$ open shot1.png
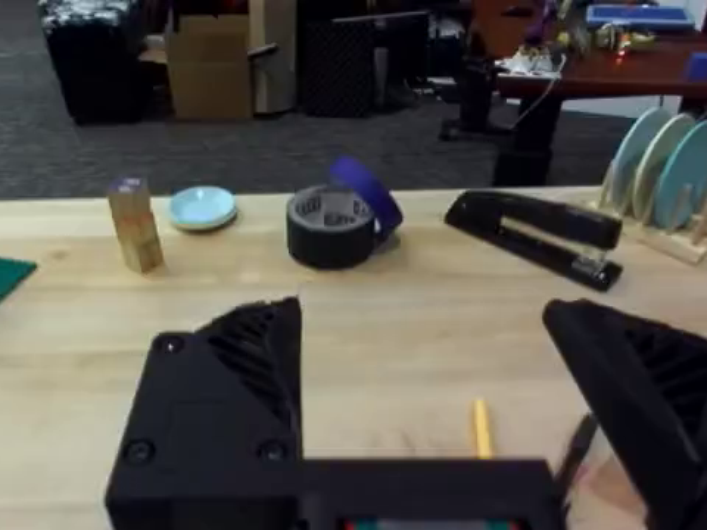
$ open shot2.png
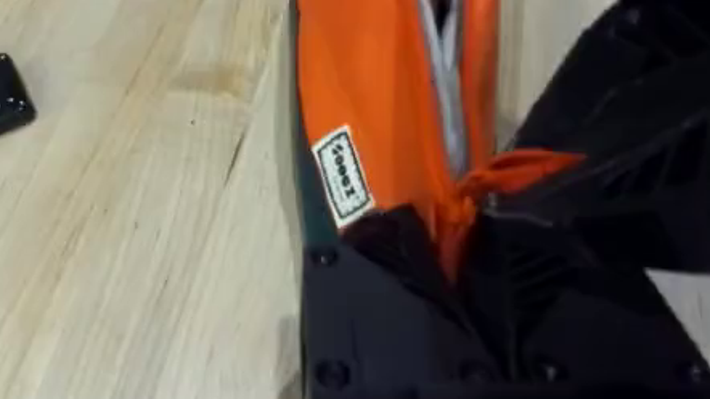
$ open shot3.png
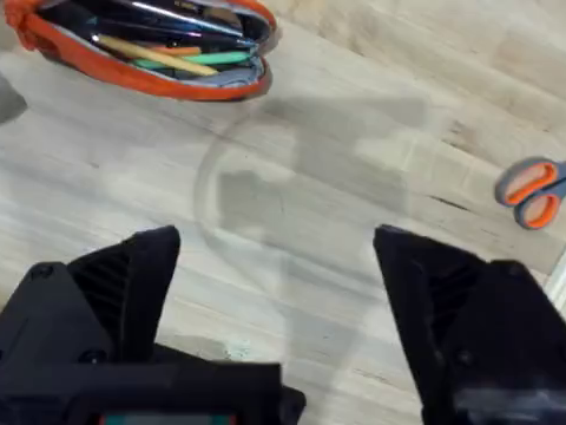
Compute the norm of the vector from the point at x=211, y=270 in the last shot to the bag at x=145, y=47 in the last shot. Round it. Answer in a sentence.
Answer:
The actual distance between the point at x=211, y=270 in the last shot and the bag at x=145, y=47 in the last shot is close to 24 cm.
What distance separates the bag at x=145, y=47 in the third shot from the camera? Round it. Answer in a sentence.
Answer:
The camera sees the bag at x=145, y=47 in the third shot at a depth of 39 cm.
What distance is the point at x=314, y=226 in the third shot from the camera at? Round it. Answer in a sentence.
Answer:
The image puts the point at x=314, y=226 in the third shot at a depth of 48 cm.
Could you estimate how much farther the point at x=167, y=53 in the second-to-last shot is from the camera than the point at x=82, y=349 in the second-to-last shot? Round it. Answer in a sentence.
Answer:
The difference in camera distance, the point at x=167, y=53 in the second-to-last shot minus the point at x=82, y=349 in the second-to-last shot, is 7 cm.
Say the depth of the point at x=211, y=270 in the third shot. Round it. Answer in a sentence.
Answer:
The point at x=211, y=270 in the third shot appears at a camera distance of 48 cm.
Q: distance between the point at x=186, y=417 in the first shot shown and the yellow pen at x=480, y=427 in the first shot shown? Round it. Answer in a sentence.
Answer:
The segment joining the point at x=186, y=417 in the first shot shown and the yellow pen at x=480, y=427 in the first shot shown has a length of 32 cm.
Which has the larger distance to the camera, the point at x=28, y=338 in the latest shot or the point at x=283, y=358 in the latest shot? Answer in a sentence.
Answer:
Checking the point at x=28, y=338 in the latest shot against the point at x=283, y=358 in the latest shot, the farther from the camera turns out to be the point at x=283, y=358 in the latest shot.
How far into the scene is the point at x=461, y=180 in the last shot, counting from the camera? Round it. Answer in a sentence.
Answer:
The camera is separated from the point at x=461, y=180 in the last shot by 48 cm.
